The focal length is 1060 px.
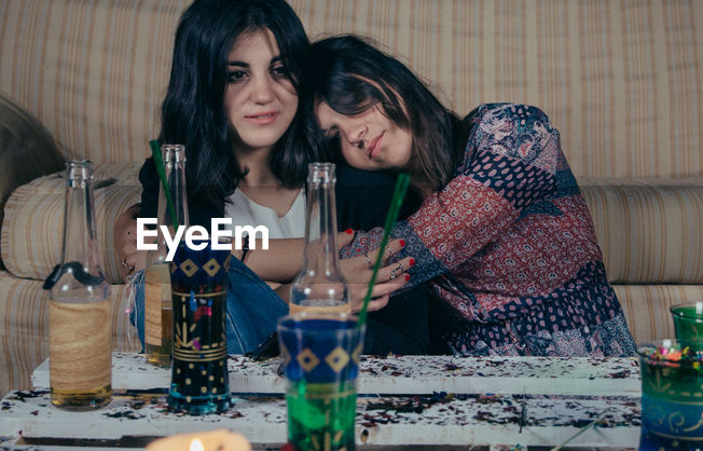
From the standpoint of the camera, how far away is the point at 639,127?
7.72ft

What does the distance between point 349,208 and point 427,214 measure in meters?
0.17

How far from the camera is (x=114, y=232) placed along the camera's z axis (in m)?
1.81

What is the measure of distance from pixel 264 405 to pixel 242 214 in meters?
0.84

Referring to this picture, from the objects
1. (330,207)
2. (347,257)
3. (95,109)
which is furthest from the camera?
(95,109)

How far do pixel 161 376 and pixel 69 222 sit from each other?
0.19m

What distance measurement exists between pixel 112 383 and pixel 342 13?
4.76 ft

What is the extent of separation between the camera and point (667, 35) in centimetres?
239

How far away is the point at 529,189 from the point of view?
1.65 m

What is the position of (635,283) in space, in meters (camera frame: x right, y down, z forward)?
(0.53, 0.11, 1.99)

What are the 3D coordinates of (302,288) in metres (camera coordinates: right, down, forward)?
(-0.05, 0.06, 1.08)

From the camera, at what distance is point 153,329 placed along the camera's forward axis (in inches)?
45.4

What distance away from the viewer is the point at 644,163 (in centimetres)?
236

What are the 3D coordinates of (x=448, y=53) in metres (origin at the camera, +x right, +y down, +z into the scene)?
(0.21, -0.38, 2.36)

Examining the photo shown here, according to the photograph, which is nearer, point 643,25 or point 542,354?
point 542,354

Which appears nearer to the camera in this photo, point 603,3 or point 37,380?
point 37,380

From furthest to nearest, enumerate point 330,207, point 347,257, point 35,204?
point 35,204 > point 347,257 > point 330,207

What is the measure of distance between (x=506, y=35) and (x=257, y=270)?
100 centimetres

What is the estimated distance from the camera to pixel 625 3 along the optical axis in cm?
240

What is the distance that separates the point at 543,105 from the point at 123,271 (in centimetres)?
103

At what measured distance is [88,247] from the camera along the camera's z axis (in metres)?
1.02

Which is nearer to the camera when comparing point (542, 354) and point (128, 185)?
point (542, 354)

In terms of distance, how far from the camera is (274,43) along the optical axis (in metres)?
1.93
